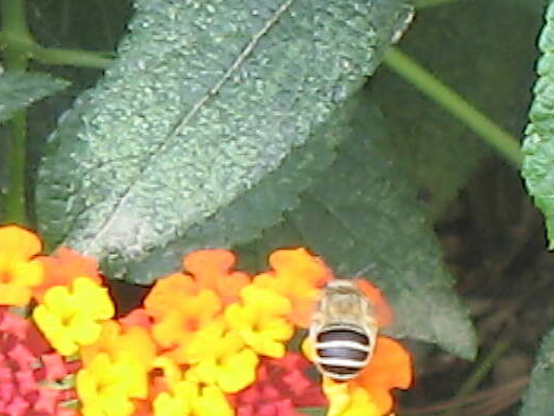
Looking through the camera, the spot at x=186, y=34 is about 10.1 inches away.
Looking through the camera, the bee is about 9.4 inches away.
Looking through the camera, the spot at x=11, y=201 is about 11.1 inches away.
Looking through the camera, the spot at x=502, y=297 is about 15.4 inches away.
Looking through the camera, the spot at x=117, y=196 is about 9.9 inches away.
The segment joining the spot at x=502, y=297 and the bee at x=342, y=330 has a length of 6.1 inches.
